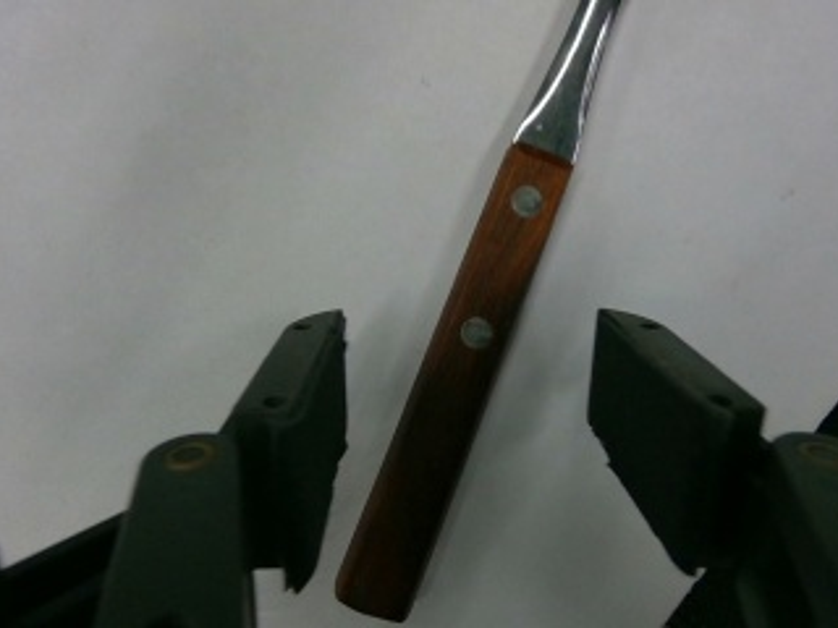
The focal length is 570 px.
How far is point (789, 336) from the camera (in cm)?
11.7
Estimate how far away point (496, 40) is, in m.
0.12
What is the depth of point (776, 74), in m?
0.11
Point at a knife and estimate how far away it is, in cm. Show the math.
Pixel: (433, 438)
Edge pixels: (451, 291), (515, 315)
Apparent span = √((515 - 451)² + (315 - 291)²) = 68 px
Actual span ≈ 1.3 cm
Depth = focal length × actual span / apparent span = 570 × 1.3 / 68 = 10.9 cm
